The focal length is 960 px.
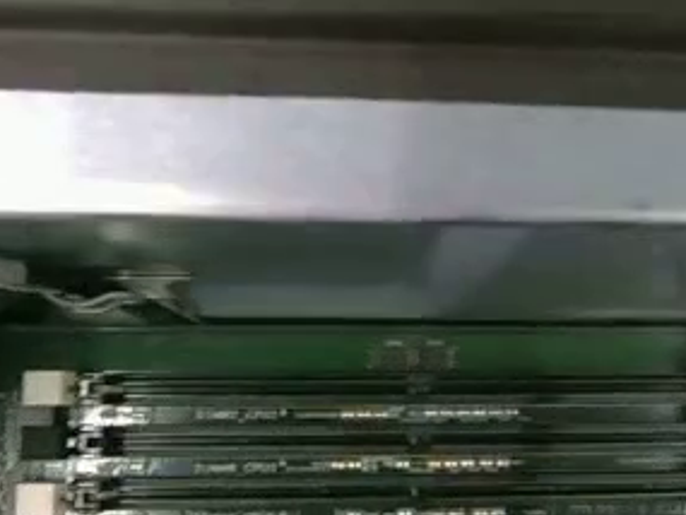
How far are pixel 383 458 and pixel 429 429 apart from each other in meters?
0.011

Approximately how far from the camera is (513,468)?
0.195 metres

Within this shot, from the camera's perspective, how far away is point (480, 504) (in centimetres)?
19.4

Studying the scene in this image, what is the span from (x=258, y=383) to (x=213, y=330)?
0.015m

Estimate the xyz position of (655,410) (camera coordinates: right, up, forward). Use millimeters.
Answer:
(66, -33, 196)

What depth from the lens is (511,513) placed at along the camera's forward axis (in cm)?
19.4

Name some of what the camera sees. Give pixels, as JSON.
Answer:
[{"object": "case wall", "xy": [410, 44]}]

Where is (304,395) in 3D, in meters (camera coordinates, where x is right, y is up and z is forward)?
(-0.008, -0.029, 0.199)

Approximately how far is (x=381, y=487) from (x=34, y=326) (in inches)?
3.06

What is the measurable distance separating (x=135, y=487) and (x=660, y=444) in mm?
108

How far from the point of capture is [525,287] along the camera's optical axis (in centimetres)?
15.8

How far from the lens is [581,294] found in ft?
0.546

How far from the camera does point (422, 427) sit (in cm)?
19.7

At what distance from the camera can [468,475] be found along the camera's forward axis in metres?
0.195

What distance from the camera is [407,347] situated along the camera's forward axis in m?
0.200
